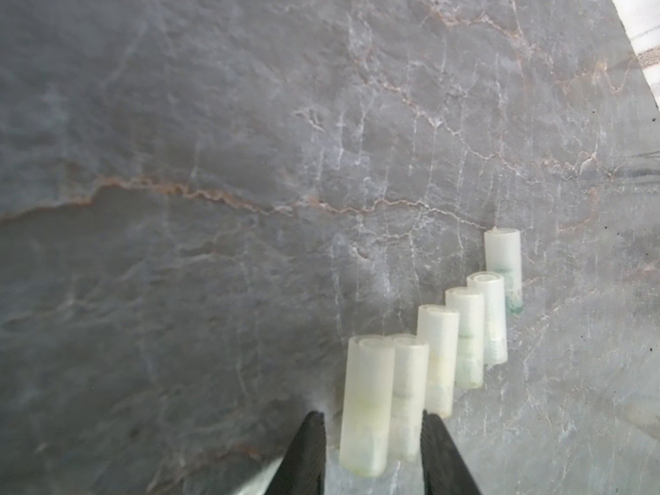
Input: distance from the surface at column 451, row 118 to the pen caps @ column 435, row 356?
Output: 8.8 cm
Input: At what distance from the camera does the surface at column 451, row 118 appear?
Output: 13.0 cm
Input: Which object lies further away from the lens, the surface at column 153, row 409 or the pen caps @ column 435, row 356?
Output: the pen caps @ column 435, row 356
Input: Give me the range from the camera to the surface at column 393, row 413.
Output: 10.8 cm
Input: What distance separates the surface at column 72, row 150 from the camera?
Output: 7.1 cm
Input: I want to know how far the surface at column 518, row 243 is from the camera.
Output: 14.0 cm
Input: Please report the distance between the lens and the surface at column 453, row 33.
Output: 12.7 cm
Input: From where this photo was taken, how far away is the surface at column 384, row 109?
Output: 11.1 cm
